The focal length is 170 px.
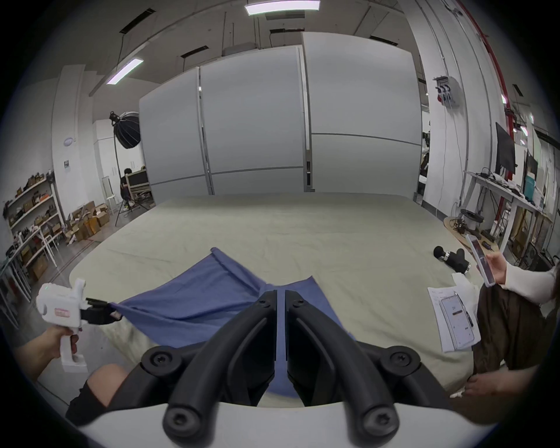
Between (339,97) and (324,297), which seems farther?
(339,97)

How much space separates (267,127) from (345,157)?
29.73 inches

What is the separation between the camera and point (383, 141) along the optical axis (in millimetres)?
1219

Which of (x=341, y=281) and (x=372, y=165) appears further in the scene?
(x=372, y=165)

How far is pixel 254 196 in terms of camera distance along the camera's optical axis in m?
1.117

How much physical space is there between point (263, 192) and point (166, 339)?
1.467m

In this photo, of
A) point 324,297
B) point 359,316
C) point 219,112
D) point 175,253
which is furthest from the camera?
point 219,112

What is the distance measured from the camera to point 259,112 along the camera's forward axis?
49.74 inches

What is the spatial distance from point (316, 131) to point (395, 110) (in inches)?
32.81

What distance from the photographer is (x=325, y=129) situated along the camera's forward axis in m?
1.265

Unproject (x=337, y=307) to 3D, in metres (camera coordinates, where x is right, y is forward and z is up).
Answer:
(0.140, 0.352, -0.200)

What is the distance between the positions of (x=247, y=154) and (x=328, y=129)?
779mm

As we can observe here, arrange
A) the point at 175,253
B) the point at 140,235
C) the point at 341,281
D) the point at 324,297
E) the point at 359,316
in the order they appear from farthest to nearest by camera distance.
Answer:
the point at 140,235 → the point at 175,253 → the point at 341,281 → the point at 324,297 → the point at 359,316

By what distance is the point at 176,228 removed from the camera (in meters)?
0.757

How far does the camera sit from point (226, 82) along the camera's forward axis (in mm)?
1141

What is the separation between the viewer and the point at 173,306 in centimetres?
35.7

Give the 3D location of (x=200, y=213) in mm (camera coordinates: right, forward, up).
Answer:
(-471, 916, 68)

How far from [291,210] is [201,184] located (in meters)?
1.241

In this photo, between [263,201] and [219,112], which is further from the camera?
[219,112]

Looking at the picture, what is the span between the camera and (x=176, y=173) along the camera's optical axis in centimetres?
160.5

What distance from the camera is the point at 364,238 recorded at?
1.942 feet

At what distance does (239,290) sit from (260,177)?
1.290 m

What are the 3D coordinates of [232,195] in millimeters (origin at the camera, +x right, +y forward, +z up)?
(-349, 1178, 211)
